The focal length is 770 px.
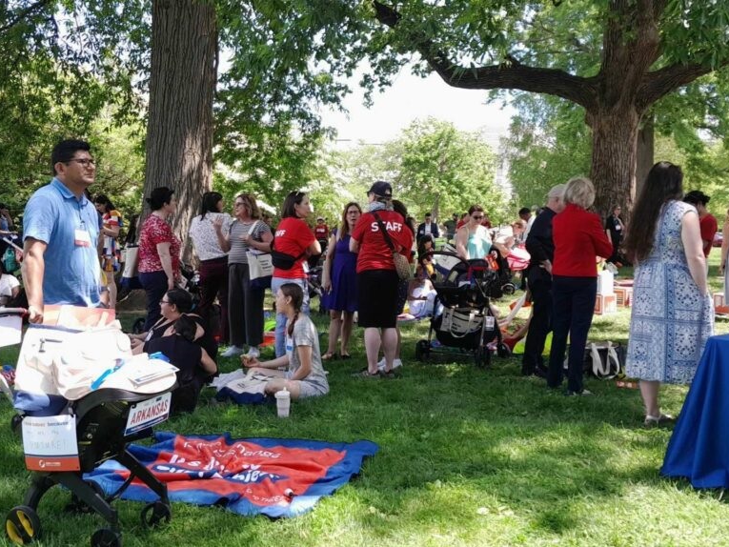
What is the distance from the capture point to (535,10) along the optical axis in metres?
22.5

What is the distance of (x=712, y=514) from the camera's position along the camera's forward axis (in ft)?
13.1

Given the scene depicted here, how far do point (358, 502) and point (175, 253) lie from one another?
4.58 m

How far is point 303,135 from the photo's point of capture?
57.8ft

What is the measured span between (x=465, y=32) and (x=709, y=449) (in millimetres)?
6624

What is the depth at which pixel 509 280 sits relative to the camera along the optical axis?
35.9 feet

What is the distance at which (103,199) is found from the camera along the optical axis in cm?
1229

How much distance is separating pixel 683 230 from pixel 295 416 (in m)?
3.13

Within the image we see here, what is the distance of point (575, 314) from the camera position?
6.65 m

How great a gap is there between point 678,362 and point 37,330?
418 centimetres

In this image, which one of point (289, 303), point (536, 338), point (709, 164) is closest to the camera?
point (289, 303)

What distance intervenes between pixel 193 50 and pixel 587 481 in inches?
336

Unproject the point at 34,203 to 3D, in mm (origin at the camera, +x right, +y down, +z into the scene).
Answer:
(-1602, -340, 3673)

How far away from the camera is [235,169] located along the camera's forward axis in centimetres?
2021

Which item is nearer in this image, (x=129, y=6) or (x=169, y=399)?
(x=169, y=399)

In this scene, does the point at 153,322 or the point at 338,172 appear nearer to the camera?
the point at 153,322

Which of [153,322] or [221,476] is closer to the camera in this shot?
[221,476]

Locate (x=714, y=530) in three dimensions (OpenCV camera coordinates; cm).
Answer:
(169, 124, 381)

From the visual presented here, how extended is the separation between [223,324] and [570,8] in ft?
59.5

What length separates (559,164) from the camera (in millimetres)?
42162

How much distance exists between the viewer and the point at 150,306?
8.17 m

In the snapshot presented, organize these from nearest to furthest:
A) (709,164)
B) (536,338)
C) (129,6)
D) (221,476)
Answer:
(221,476)
(536,338)
(129,6)
(709,164)

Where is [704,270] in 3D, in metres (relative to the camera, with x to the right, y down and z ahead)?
(2.33, -0.02, 5.40)
